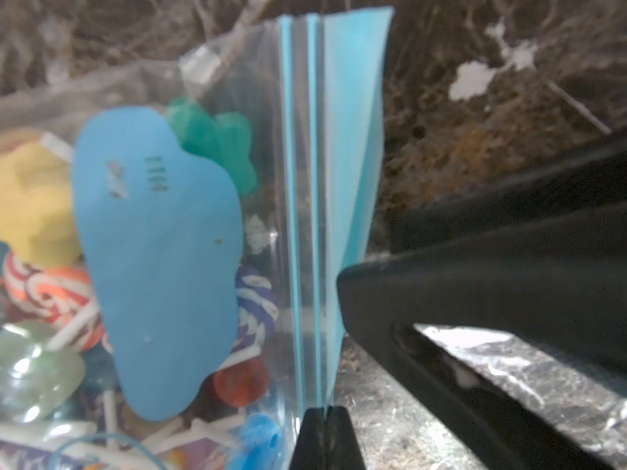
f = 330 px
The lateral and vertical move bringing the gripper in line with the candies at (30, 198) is 5.9 cm to the left and 6.6 cm up.
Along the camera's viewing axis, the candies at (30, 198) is 6.5 cm out.
